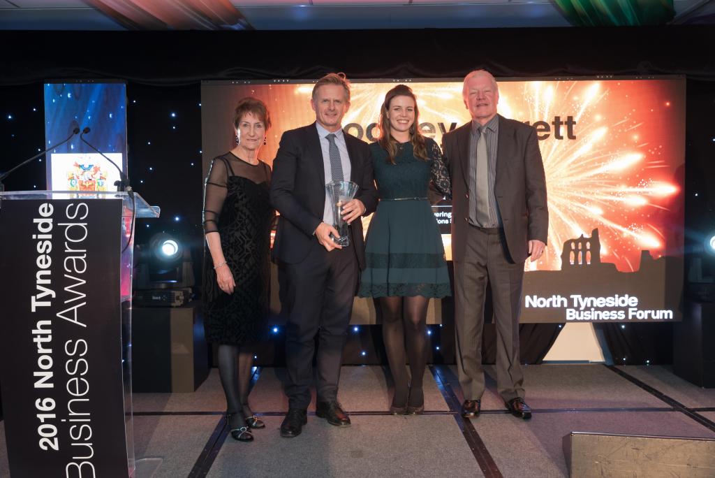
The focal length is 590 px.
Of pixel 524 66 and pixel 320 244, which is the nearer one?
pixel 320 244

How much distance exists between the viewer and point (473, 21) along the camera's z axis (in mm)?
4555

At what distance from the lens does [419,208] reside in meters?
3.13

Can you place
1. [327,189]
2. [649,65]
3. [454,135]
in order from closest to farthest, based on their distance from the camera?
[327,189] → [454,135] → [649,65]

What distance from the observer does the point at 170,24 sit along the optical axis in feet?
14.1

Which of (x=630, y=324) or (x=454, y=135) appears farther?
(x=630, y=324)

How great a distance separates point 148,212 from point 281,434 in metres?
1.36

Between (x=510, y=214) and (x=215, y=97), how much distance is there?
7.39ft

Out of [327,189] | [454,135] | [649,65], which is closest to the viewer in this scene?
[327,189]

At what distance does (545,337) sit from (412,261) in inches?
75.3

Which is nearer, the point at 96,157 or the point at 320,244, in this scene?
the point at 320,244

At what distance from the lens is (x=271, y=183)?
3.01 meters

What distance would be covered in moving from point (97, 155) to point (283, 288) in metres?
1.88

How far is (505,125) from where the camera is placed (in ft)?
10.8

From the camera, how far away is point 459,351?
3.39 metres

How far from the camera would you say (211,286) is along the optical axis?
117 inches

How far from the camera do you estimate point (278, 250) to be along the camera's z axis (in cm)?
306

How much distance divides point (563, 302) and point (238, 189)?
2.51 metres

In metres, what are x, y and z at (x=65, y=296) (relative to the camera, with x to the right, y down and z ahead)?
(-0.99, 0.20, 2.00)

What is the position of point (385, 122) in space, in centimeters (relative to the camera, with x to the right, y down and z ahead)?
(15, -62, 314)

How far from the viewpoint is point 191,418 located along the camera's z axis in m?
3.33

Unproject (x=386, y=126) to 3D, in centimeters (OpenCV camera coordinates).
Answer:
(15, -60, 314)

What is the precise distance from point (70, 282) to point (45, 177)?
293cm
